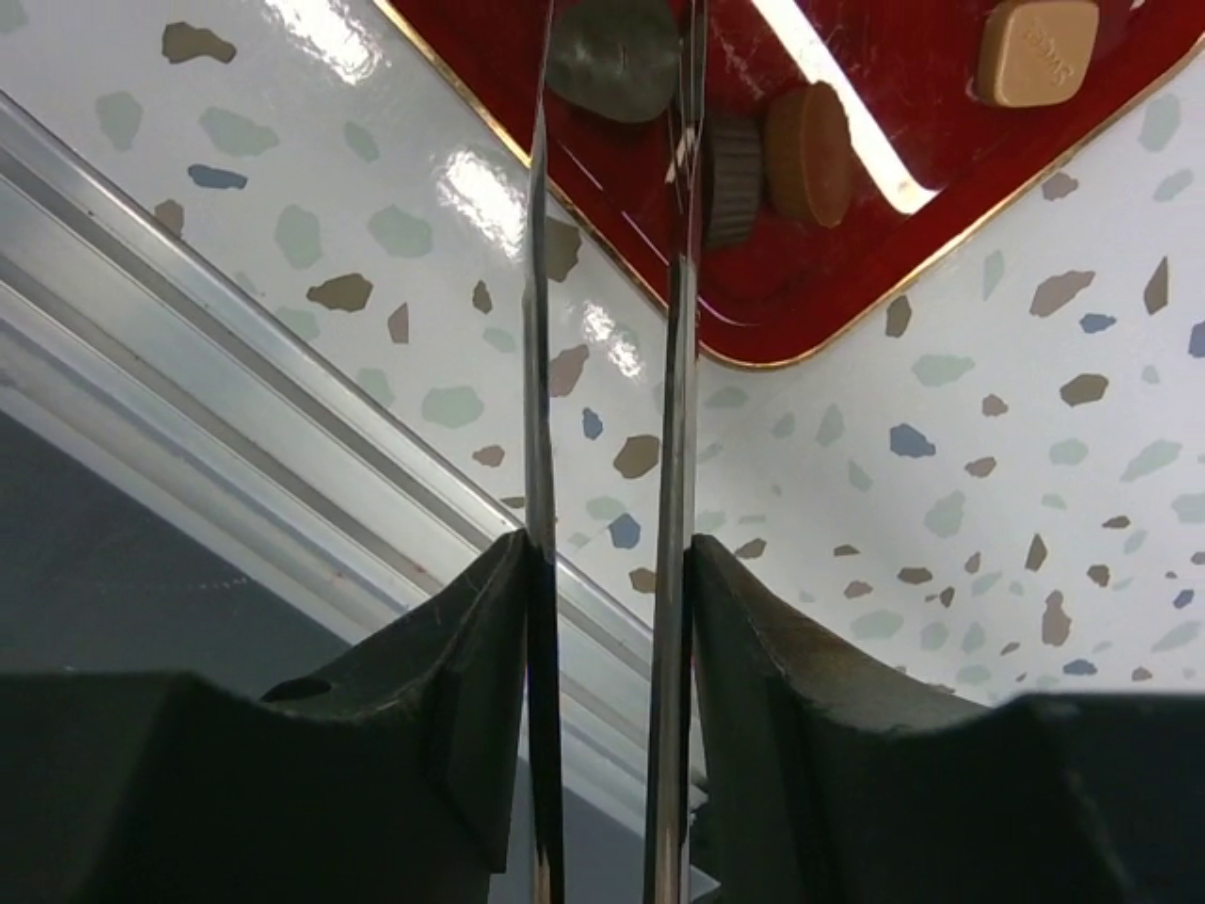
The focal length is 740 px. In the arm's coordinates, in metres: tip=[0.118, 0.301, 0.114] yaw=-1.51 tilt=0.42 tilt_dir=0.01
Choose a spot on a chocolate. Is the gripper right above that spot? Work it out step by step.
Chocolate: at (810, 151)
Where the gripper would land: (606, 374)
Gap right in the picture ≈ 0.052 m
Gap up in the picture ≈ 0.071 m
Picture right, in the arm's axes = (cos(yaw), sin(yaw)) = (cos(-1.51), sin(-1.51)) = (0.061, -0.998)
Picture up, in the arm's axes = (-sin(yaw), cos(yaw)) = (0.998, 0.061)
Move = gap right × picture right + gap up × picture up = 0.052 × (0.061, -0.998) + 0.071 × (0.998, 0.061) = (0.074, -0.048) m
Goal = tip + move = (0.118, 0.301) + (0.074, -0.048) = (0.192, 0.253) m
Length of the move = √(0.074² + (-0.048)²) = 0.088 m
Lined up (within 0.02 m)? 0.088 ≥ 0.02, so no
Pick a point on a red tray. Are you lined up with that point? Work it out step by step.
Red tray: at (780, 292)
Where the gripper would land: (606, 374)
Gap right in the picture ≈ 0.055 m
Gap up in the picture ≈ 0.029 m
Picture right, in the arm's axes = (cos(yaw), sin(yaw)) = (cos(-1.51), sin(-1.51)) = (0.061, -0.998)
Picture up, in the arm's axes = (-sin(yaw), cos(yaw)) = (0.998, 0.061)
Move = gap right × picture right + gap up × picture up = 0.055 × (0.061, -0.998) + 0.029 × (0.998, 0.061) = (0.032, -0.053) m
Goal = tip + move = (0.118, 0.301) + (0.032, -0.053) = (0.150, 0.248) m
Length of the move = √(0.032² + (-0.053)²) = 0.062 m
Lined up (within 0.02 m)? 0.062 ≥ 0.02, so no
